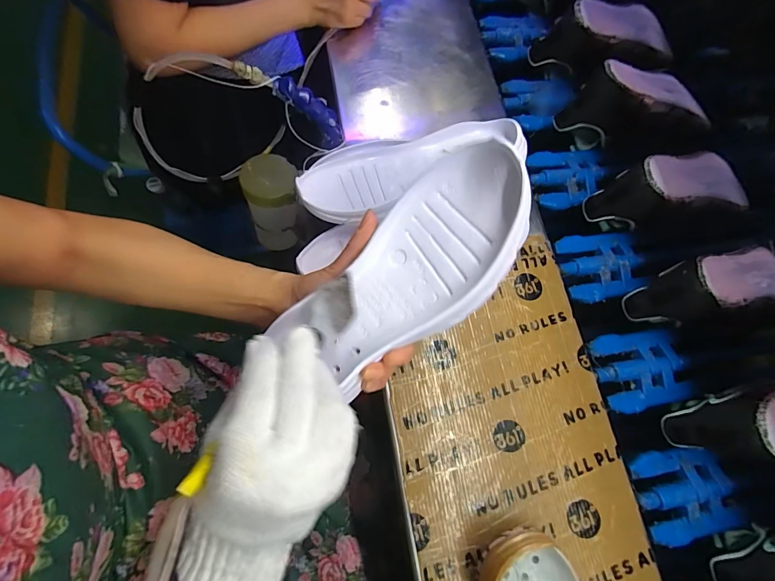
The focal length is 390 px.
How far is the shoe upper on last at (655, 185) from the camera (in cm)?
50.2
